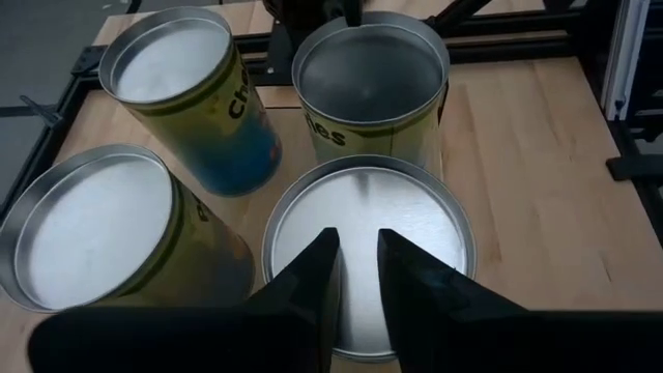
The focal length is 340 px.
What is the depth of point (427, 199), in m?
0.119
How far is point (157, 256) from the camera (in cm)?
12.1
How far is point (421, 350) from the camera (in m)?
0.073
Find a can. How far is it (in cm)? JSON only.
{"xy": [173, 74], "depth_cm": 16.0}
